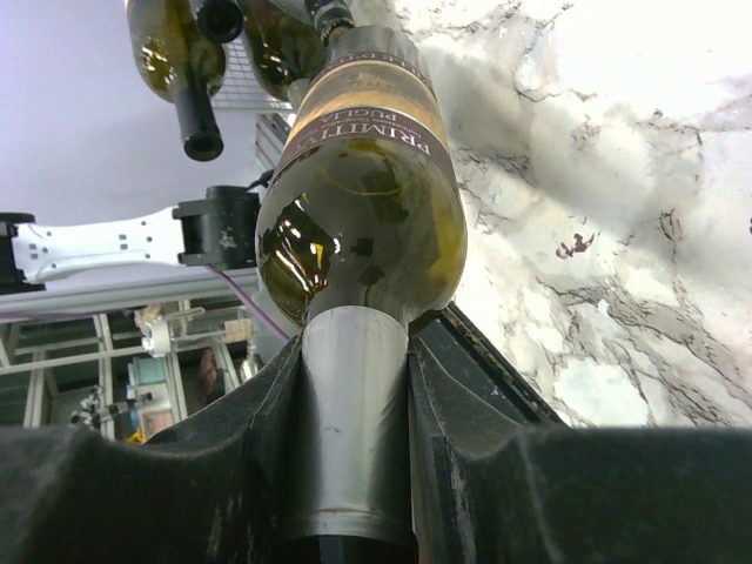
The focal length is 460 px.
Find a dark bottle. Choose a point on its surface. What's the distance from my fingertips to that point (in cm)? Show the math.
Where the fingertips would meet: pixel (361, 345), depth ≈ 14.9 cm
Dark bottle: pixel (223, 20), depth ≈ 28.3 cm
Ahead = object depth - fingertip depth = 28.3 - 14.9 = 13.4 cm
Right of the fingertips ≈ -9.1 cm
Down from the fingertips ≈ -18.4 cm
Straight-line distance = sqrt(ahead^2 + right^2 + down^2) = sqrt(13.4^2 + (-9.1)^2 + (-18.4)^2) = 24.5 cm
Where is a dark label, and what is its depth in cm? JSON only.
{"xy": [356, 122], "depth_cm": 14.8}
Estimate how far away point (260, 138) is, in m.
0.755
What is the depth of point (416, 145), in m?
0.144
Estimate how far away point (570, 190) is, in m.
0.236
